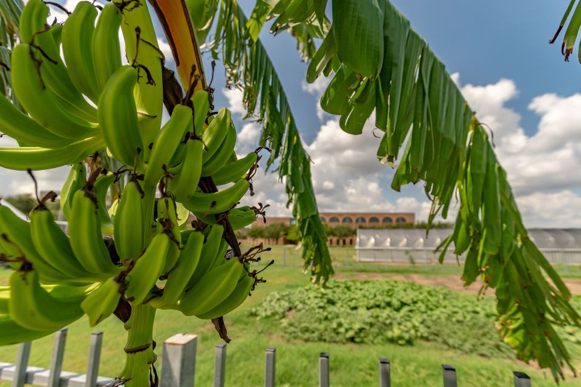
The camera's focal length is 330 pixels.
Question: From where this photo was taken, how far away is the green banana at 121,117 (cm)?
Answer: Roughly 48.9 centimetres.

